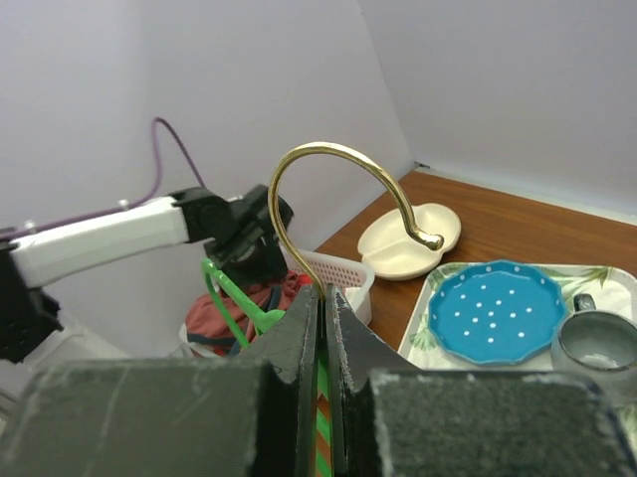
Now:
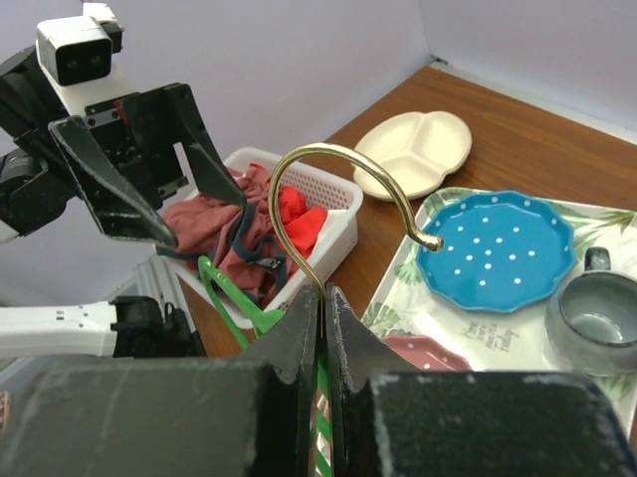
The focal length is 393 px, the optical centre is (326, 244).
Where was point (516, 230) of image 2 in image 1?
[511, 292]
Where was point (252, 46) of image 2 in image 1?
[268, 161]
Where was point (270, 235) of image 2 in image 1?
hidden
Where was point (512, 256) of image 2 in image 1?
[512, 315]
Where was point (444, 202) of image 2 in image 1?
[445, 276]
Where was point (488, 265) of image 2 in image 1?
[493, 325]
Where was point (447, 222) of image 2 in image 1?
[450, 292]
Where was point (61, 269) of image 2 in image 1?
hidden
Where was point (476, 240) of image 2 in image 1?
[478, 305]
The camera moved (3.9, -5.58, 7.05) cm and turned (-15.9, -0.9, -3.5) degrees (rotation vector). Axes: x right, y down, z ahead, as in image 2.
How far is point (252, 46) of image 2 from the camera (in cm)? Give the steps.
Match in image 1: (268, 161)
Lens distortion: small
Corrected for the turn = (268, 161) rotated by (15.9, 0.9, 3.5) degrees = (278, 33)
Disparity in x = 278 − 252 = 26 px
Pixels from centre = 278 − 326 = -48 px
Depth = (focal length × move right − pixels from centre × move ahead) / disparity = (393 × 3.9 − (-48) × 7.05) / 26 = (1532.7 − (-338.4)) / 26 = 1871.1 / 26 = 72.0 cm
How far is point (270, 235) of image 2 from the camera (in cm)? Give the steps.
Match in image 1: hidden, so can't triangulate
Depth ≈ 58.3 cm
